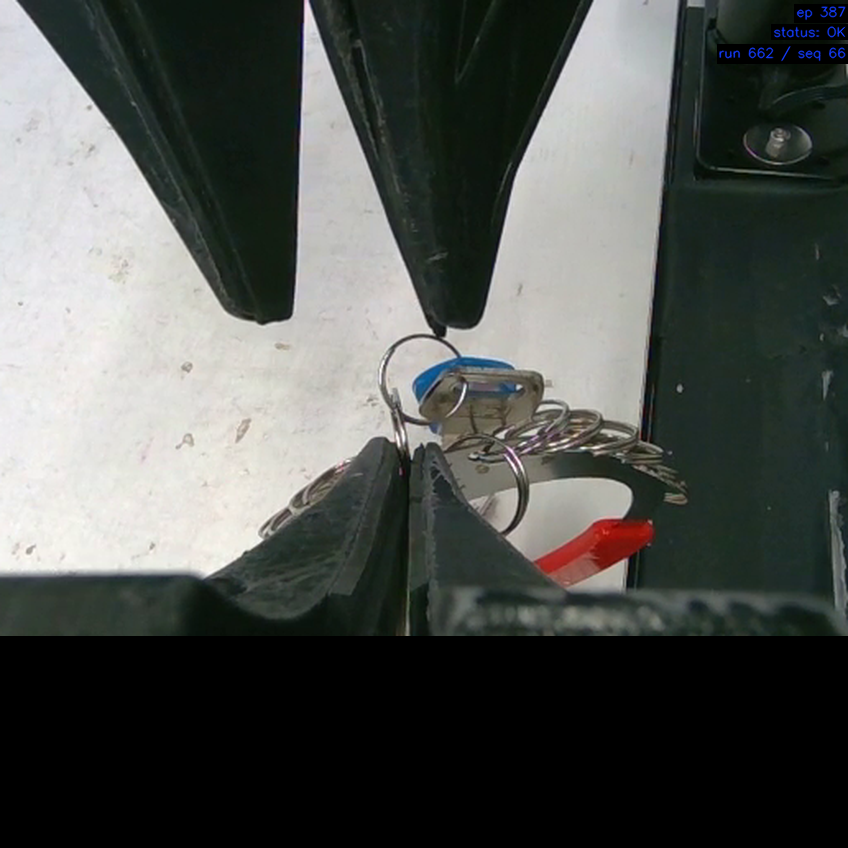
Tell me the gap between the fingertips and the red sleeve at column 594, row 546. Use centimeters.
7.1cm
